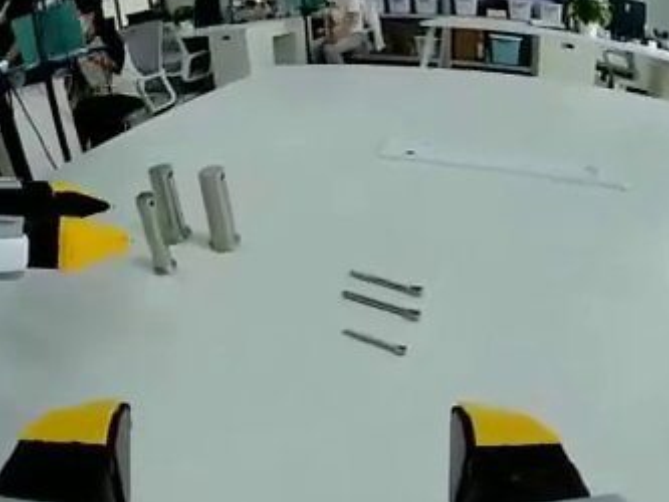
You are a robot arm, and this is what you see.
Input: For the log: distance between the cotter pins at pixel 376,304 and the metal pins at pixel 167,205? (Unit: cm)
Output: 18.4 centimeters
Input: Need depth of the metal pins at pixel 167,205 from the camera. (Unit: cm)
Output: 32.2 centimeters
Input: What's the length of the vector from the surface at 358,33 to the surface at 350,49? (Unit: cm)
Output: 19.4 centimeters
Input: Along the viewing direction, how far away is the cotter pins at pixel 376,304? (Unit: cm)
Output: 26.7 centimeters
